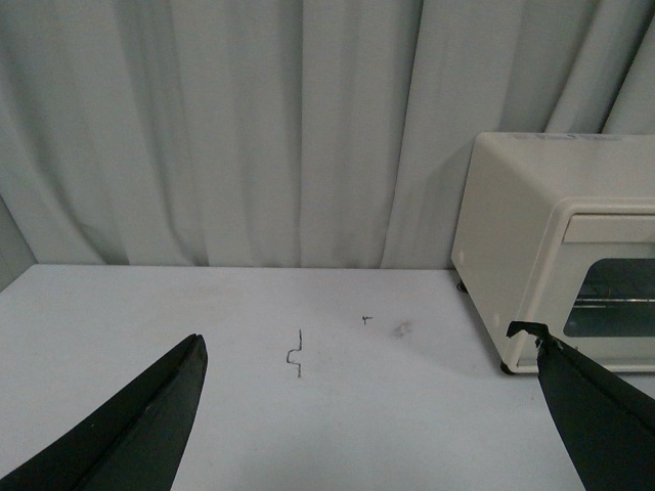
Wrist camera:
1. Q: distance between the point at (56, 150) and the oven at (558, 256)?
0.55 metres.
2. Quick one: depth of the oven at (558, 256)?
0.32 metres.
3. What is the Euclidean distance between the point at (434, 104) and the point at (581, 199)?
0.20 metres.
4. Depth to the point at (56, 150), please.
0.49 metres.
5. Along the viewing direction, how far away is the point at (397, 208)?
0.52 metres.
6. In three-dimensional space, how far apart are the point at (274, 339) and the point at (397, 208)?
0.22 metres.
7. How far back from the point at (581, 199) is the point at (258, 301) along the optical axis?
0.22 metres.
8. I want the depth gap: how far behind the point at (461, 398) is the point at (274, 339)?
0.07 metres.
